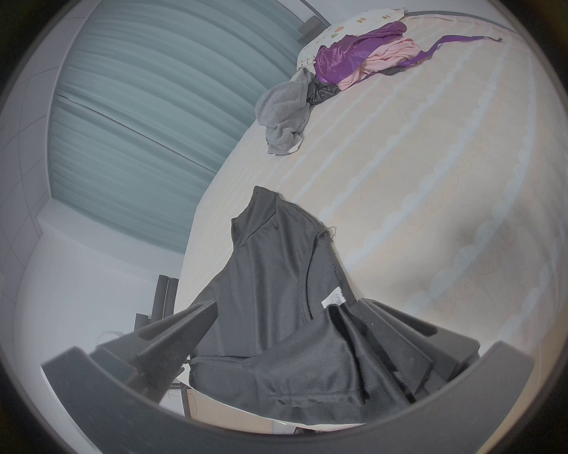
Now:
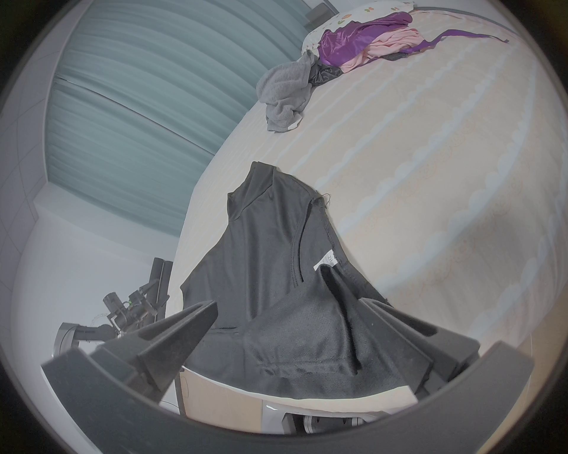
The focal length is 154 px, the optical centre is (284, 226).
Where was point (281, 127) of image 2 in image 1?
[282, 151]
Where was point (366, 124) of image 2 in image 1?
[369, 149]
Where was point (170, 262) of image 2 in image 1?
[175, 280]
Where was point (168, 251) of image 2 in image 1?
[173, 269]
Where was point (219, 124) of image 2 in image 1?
[219, 143]
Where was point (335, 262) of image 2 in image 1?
[342, 300]
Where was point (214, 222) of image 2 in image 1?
[219, 246]
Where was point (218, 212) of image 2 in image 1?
[223, 236]
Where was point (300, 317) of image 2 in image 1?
[310, 352]
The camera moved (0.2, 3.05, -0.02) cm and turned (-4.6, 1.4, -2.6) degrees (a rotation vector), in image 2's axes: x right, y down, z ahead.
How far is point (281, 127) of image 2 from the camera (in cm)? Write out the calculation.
Same point in image 1: (282, 151)
Lens distortion: too large to triangulate
Depth ~ 34.1 cm
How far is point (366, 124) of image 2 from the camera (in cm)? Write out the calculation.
Same point in image 1: (369, 149)
Lens distortion: too large to triangulate
Depth ~ 18.7 cm
